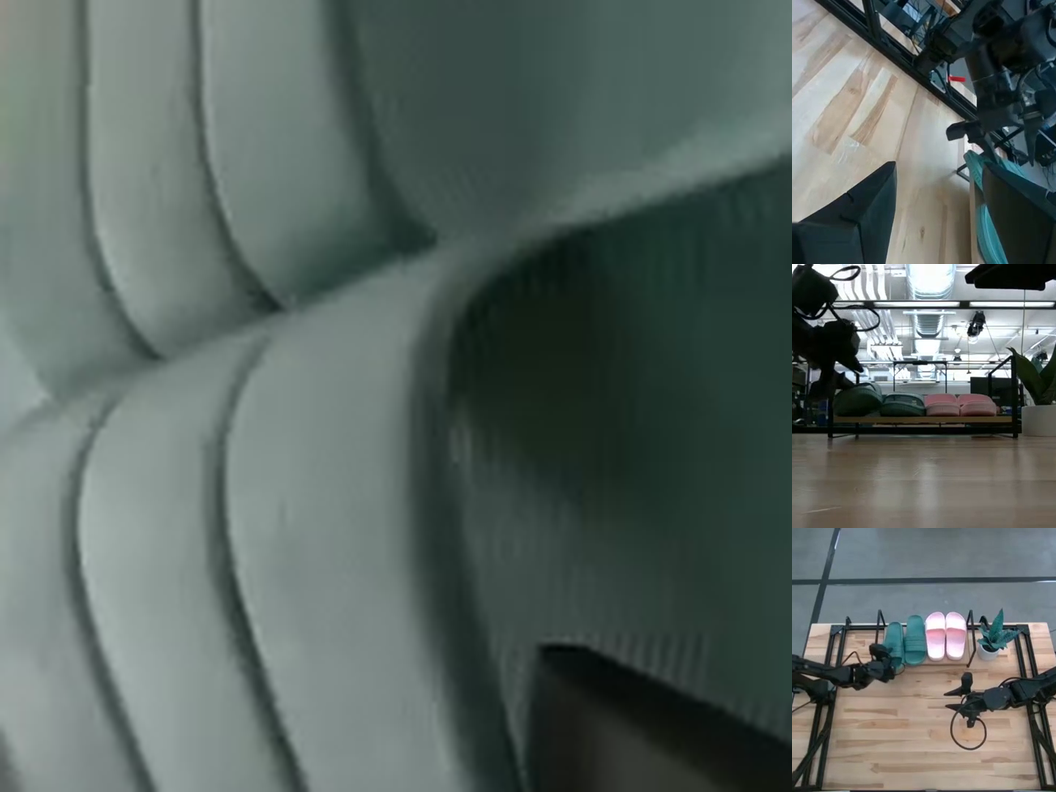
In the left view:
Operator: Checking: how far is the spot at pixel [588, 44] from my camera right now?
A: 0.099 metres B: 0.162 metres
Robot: B
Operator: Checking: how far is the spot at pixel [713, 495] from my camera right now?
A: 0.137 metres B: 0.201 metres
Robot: A
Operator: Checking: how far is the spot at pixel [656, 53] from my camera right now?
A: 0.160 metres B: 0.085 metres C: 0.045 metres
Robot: A
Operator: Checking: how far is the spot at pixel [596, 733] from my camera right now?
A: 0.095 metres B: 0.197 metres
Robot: A
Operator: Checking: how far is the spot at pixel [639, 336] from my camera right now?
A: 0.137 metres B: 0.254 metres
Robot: A
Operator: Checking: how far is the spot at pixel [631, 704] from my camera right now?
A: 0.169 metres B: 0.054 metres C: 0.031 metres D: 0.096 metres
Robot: D
